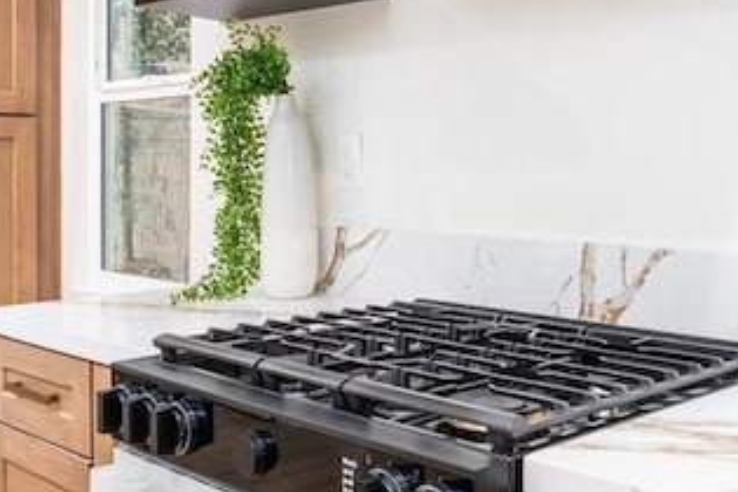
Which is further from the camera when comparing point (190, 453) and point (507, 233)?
point (507, 233)

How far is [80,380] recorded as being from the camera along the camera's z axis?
1751 millimetres

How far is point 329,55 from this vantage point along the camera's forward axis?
7.32ft

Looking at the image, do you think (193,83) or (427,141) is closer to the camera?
(427,141)

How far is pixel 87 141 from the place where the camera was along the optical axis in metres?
3.23

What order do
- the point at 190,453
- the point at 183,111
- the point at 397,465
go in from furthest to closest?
the point at 183,111 → the point at 190,453 → the point at 397,465

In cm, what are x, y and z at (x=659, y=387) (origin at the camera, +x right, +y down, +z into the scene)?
(34, 17, 119)

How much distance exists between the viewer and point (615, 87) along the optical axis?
1.64 m

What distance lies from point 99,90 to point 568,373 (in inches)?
90.9

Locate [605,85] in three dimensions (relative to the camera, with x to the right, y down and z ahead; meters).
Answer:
(0.40, -0.27, 1.66)

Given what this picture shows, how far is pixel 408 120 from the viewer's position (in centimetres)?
204

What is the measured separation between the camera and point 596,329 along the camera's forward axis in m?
1.55

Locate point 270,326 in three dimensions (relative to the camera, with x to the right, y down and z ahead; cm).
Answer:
(-16, 13, 168)

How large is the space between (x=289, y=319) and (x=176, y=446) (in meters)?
0.45

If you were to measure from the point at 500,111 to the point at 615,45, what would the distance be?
28 cm

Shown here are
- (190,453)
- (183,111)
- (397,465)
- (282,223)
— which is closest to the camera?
(397,465)

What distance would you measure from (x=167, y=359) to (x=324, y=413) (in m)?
0.42

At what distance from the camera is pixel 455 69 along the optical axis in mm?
1935

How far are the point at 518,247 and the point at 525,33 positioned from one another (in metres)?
0.38

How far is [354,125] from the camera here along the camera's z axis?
2.18m

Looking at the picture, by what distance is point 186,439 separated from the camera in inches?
54.3

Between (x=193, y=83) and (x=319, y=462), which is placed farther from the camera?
(x=193, y=83)

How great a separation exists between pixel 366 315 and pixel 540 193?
14.6 inches
